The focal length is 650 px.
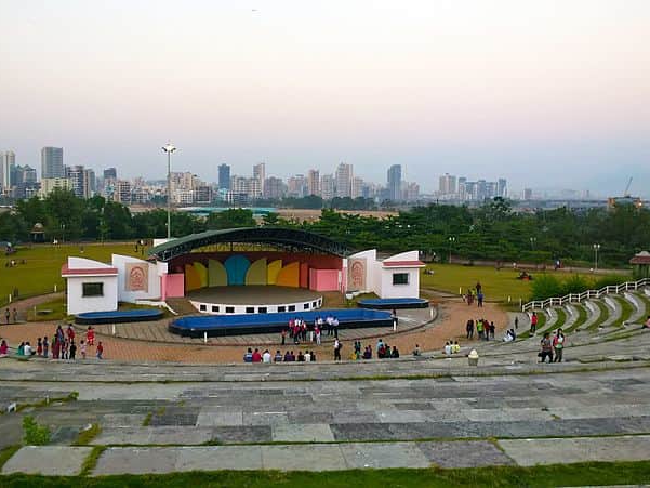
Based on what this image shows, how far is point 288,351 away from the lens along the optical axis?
28.3 m

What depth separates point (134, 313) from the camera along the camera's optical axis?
35.0m

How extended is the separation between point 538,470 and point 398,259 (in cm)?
3317

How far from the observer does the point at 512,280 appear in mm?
53904

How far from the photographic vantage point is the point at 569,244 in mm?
72072

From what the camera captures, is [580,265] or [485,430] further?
[580,265]

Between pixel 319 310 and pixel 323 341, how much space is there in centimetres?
744

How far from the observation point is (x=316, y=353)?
28308 mm

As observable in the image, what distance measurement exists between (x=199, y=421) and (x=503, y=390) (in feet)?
23.4

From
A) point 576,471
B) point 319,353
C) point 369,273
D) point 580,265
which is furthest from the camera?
point 580,265

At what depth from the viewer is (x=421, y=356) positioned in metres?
24.3

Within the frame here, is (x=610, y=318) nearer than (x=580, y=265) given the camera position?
Yes

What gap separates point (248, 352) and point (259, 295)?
15067 millimetres

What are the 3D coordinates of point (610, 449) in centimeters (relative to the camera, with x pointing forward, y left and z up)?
(1056, -451, -325)

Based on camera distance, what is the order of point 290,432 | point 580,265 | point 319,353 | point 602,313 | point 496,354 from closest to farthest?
point 290,432 → point 496,354 → point 319,353 → point 602,313 → point 580,265

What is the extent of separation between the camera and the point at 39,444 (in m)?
9.97

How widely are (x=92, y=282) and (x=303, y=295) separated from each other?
1277 centimetres

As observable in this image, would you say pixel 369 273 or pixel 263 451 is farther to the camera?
pixel 369 273

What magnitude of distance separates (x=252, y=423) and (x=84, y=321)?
24.5m

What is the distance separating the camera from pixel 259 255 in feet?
154

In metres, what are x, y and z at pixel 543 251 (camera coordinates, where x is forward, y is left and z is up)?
(66.73, -21.91, -0.77)

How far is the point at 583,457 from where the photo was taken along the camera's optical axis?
10.2m

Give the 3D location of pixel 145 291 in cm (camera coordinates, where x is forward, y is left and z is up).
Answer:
(3926, 1101, -292)
